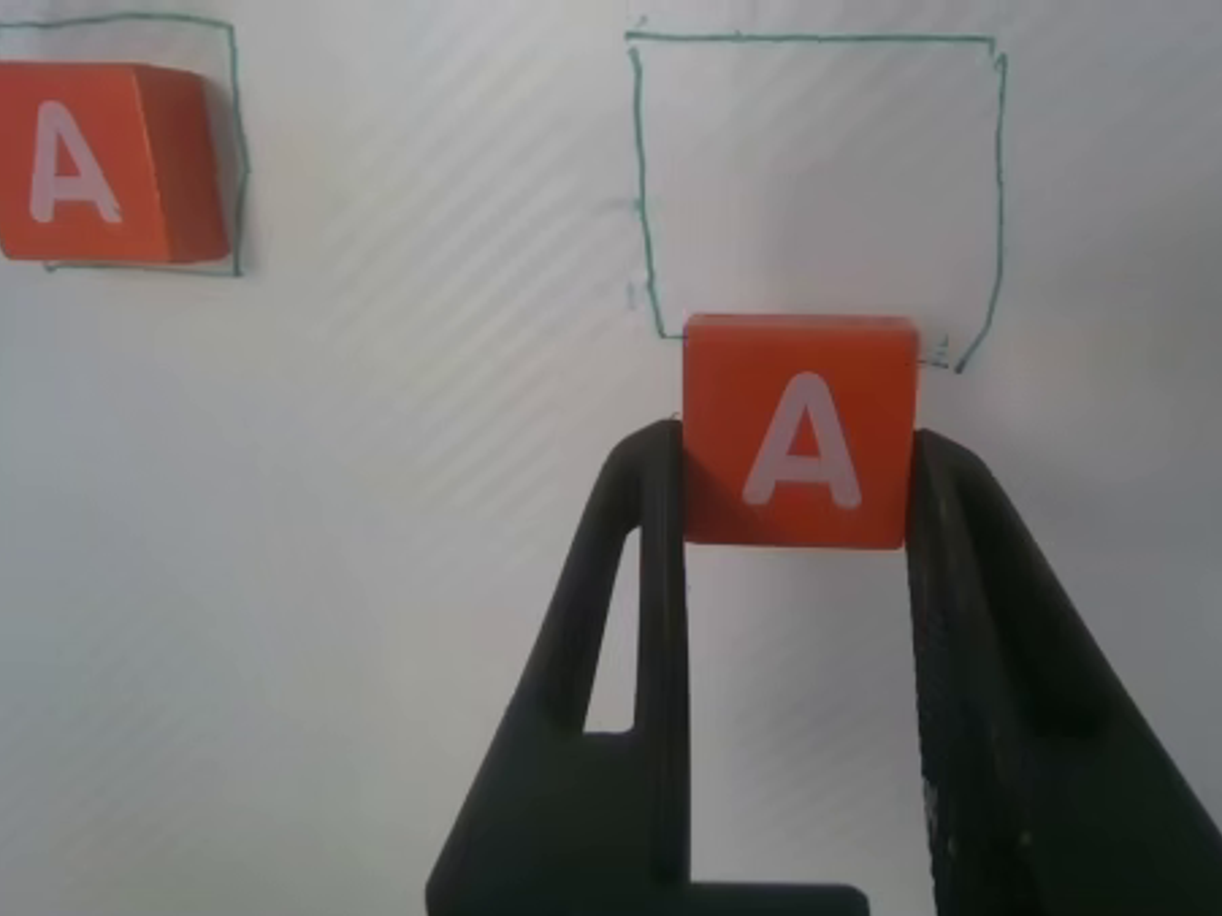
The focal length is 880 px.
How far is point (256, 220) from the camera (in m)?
0.15
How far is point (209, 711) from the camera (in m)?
0.19
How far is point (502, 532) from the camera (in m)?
0.17
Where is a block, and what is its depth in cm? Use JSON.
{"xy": [797, 429], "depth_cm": 11.3}
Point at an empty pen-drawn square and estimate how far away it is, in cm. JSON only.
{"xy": [811, 188], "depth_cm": 14.1}
